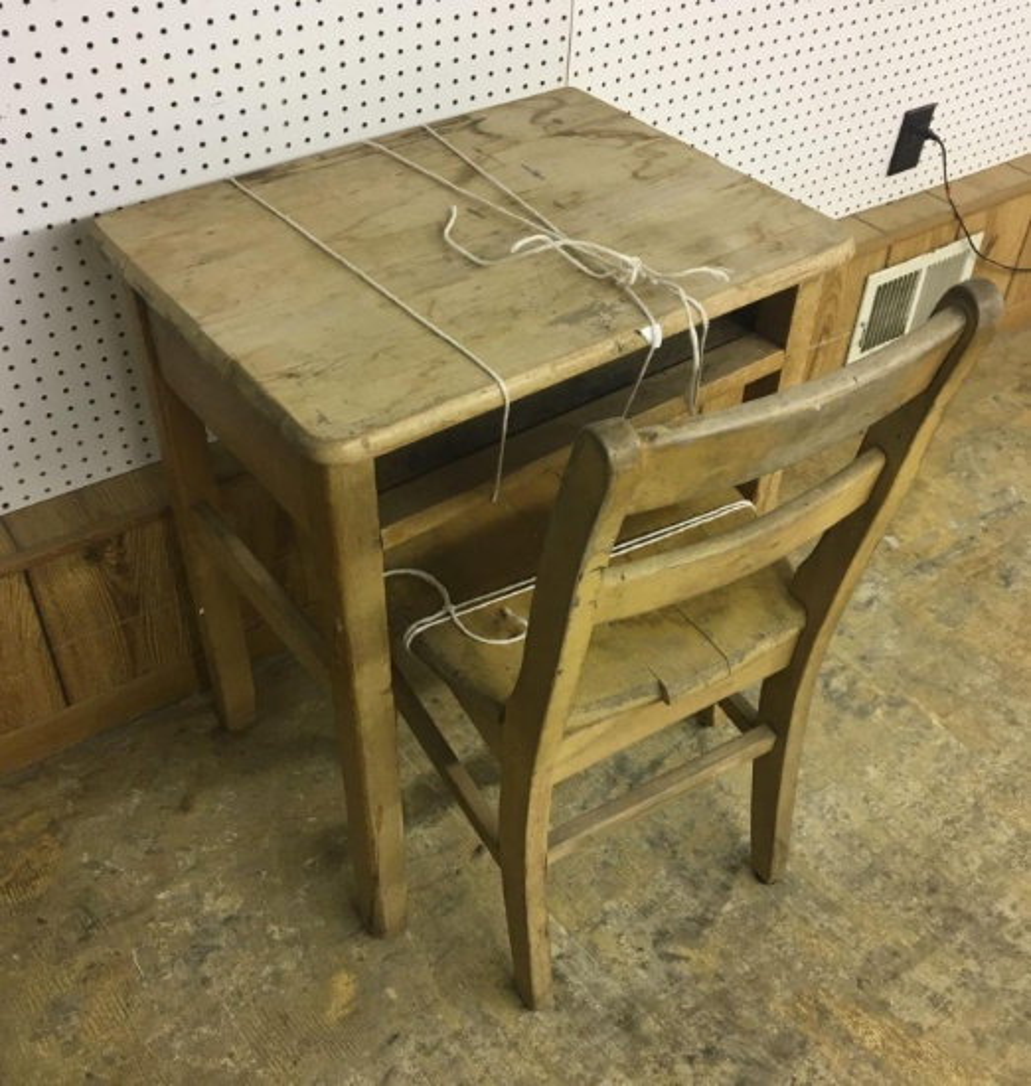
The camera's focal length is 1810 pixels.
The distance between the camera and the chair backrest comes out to 1.58 m.
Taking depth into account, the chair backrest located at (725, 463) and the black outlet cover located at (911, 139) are 1.49 m apart.
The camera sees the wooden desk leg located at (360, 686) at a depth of 1.89 m.
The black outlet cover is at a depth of 2.87 m.
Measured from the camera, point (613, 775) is 2.43 m away.
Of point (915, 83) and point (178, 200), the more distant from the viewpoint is point (915, 83).
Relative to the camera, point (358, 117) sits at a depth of 2.16 m.
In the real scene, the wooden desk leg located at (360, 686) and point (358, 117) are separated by 0.71 m, point to point.
